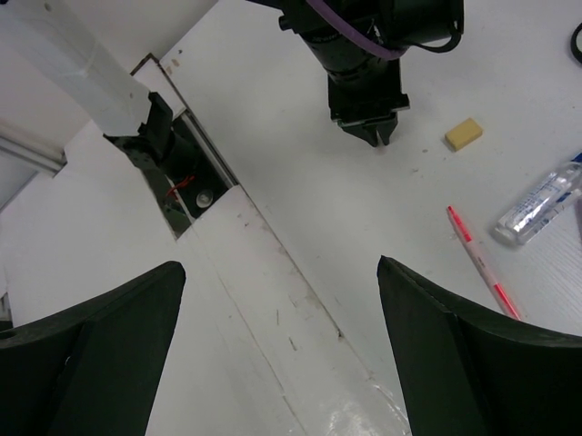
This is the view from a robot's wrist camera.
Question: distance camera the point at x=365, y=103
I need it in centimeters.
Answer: 35.6 centimeters

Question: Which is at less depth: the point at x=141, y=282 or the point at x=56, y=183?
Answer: the point at x=141, y=282

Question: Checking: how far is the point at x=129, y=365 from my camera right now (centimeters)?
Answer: 10.0 centimeters

